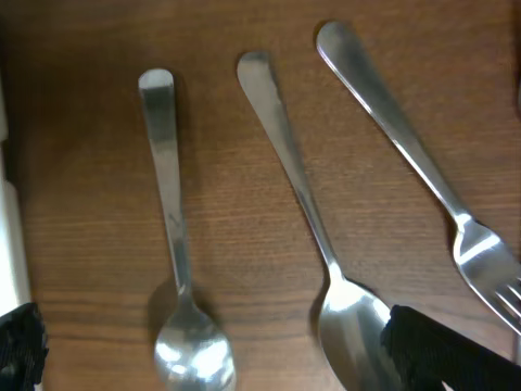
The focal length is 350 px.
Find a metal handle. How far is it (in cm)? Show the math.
Location: (339, 45)
Edge pixels: (323, 26), (468, 219)
Span in pixels = sqrt((468 - 323)**2 + (219 - 26)**2) = 241 px
Real span ~ 12.4 cm
Depth = focal length * real span / span in pixels = 350 * 12.4 / 241 = 18.0 cm
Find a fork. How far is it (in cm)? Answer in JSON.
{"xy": [500, 281], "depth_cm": 17.7}
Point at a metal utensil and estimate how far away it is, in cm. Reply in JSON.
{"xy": [193, 360], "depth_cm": 18.6}
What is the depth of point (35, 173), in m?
0.198
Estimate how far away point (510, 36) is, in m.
0.175
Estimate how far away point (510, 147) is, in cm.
17.7
